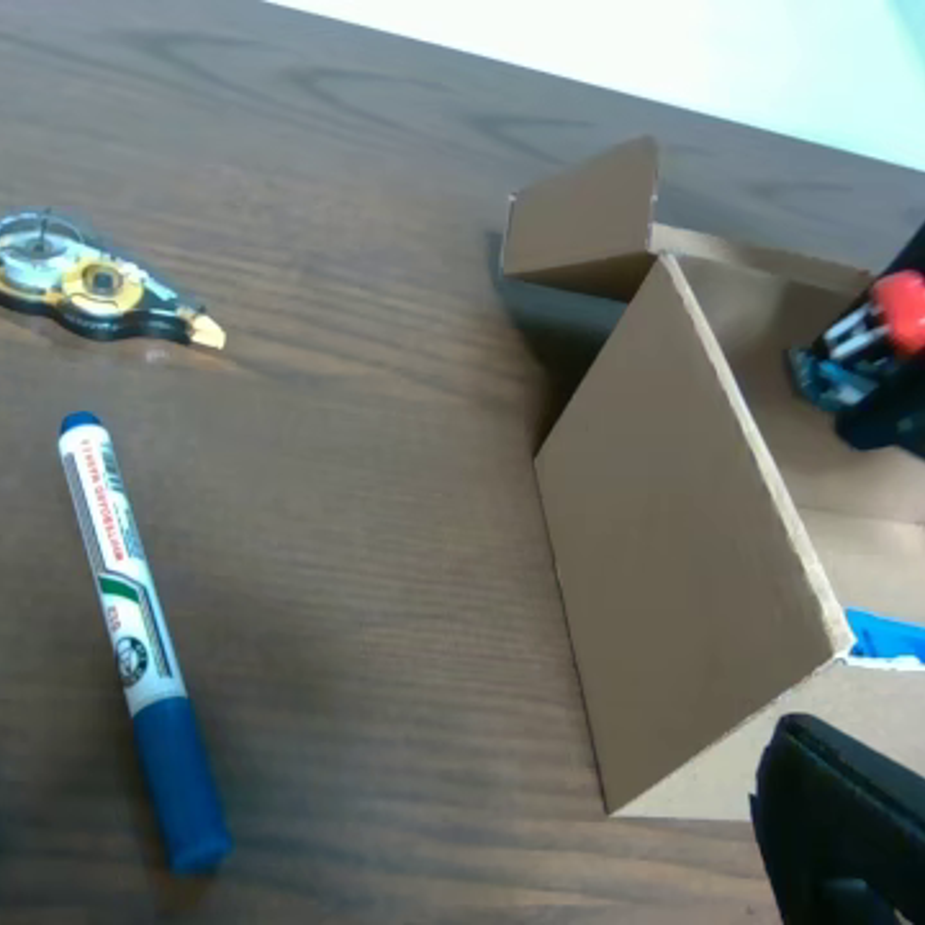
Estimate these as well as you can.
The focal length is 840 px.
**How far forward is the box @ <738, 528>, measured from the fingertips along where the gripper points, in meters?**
0.104m.

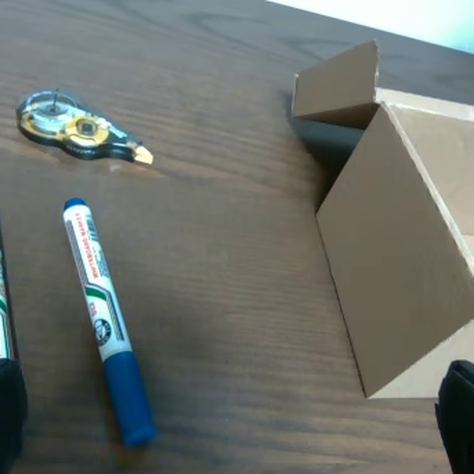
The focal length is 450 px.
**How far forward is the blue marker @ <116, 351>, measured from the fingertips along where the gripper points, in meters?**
0.090m.

